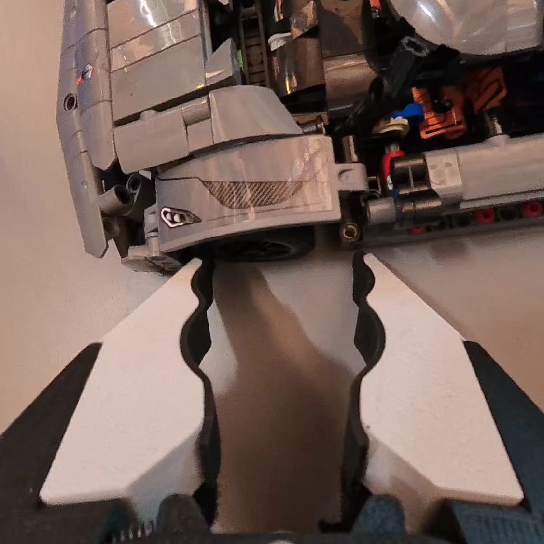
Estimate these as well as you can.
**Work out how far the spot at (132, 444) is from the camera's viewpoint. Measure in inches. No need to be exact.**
3

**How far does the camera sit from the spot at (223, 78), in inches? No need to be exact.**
4

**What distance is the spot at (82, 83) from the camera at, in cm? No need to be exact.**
13

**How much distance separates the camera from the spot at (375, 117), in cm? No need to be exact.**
11

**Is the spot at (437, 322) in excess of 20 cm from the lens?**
no

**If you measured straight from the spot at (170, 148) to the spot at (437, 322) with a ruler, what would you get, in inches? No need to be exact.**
3

